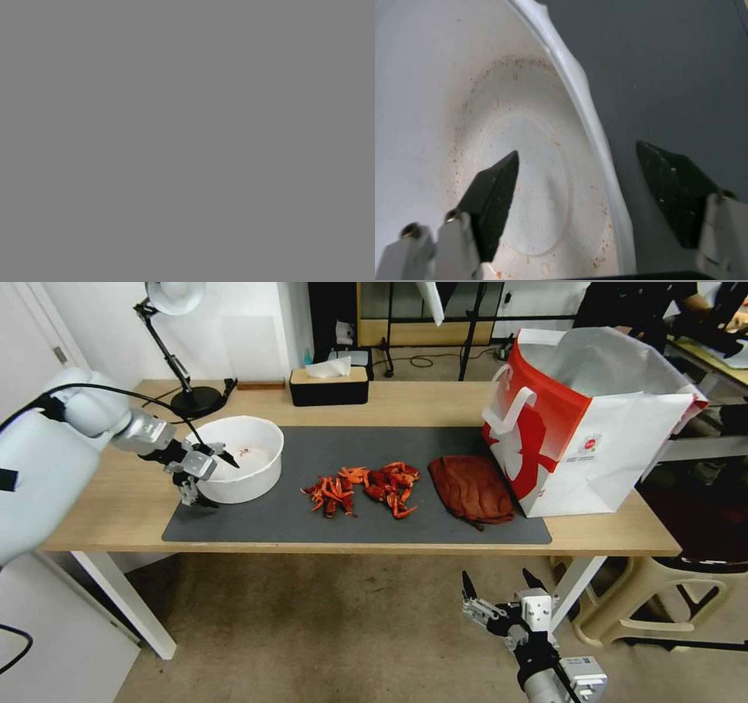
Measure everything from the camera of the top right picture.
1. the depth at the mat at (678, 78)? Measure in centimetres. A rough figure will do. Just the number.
14
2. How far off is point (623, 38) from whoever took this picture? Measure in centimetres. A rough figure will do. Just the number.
15
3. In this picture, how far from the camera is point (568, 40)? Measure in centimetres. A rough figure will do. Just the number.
17
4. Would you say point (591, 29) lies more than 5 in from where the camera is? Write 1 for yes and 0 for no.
1
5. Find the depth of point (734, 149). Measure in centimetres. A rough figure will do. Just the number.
13
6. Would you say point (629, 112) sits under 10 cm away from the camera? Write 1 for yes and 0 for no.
0
